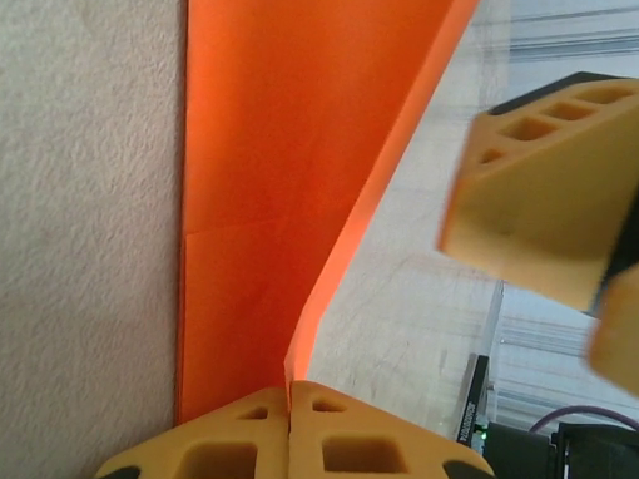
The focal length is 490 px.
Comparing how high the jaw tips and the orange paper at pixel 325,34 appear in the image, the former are lower.
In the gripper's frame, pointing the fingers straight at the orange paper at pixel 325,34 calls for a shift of 1 cm to the right and 6 cm up.
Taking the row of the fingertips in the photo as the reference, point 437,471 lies below it.
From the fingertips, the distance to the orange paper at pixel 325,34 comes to 7 cm.
